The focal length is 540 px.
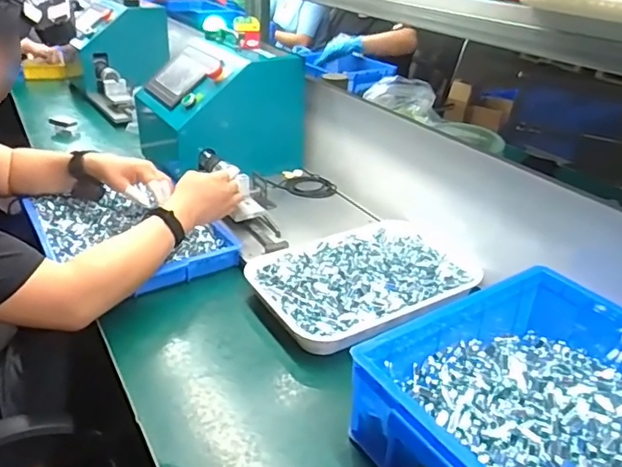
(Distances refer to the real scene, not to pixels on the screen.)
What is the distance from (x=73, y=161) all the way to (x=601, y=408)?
0.931m

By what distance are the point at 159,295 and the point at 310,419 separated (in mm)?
338

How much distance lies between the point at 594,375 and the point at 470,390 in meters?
0.155

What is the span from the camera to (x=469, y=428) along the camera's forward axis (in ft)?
1.846

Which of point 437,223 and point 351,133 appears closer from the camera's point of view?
point 437,223

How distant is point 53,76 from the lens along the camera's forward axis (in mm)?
1972

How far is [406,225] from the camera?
1.019 metres

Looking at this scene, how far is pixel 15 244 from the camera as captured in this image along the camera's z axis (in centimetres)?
68.6

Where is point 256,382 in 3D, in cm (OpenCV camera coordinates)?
(-7.2, 19.8, 71.5)

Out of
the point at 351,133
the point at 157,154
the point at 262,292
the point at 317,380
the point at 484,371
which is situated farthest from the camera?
the point at 157,154

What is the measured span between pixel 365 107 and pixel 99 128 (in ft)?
2.746

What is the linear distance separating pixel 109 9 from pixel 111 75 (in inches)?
9.94

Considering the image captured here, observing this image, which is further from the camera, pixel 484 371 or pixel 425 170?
pixel 425 170

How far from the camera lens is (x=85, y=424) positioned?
0.884 metres

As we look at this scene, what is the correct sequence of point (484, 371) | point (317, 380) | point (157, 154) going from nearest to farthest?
point (484, 371)
point (317, 380)
point (157, 154)

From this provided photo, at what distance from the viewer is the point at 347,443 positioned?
631mm

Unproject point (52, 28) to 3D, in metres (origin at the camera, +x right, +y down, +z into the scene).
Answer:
(-0.340, -0.269, 0.707)

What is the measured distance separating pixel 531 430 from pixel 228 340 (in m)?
0.418

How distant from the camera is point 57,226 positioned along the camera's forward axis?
0.991 meters

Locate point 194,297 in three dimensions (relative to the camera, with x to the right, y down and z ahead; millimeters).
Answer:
(-187, 103, 862)

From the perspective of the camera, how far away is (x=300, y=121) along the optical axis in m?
1.193

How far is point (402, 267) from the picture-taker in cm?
87.9

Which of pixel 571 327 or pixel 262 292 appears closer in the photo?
pixel 571 327
